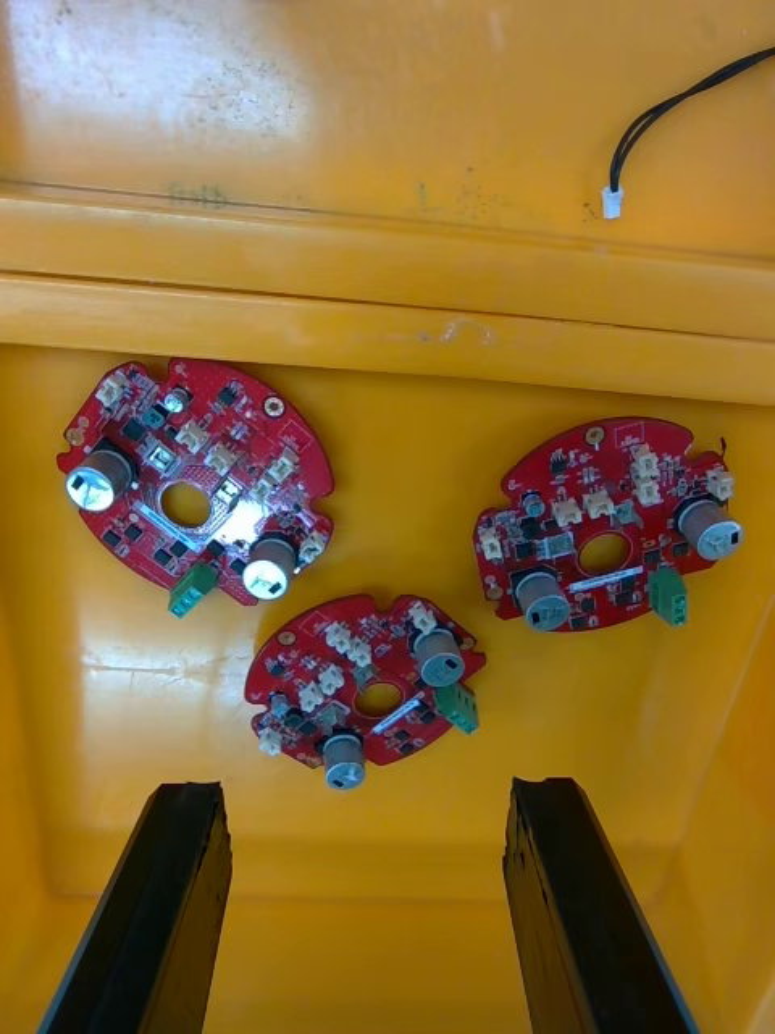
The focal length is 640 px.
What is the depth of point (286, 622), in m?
0.234
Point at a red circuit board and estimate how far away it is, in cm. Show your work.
Position in the image: (242, 428)
Edge pixels: (103, 380), (258, 535)
Size in pixels = sqrt((258 - 103)^2 + (535 - 380)^2) = 219 px
Actual size: about 7.1 cm
Depth = focal length * actual size / size in pixels = 640 * 7.1 / 219 = 20.7 cm
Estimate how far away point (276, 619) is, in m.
0.247
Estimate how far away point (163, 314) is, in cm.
14.1
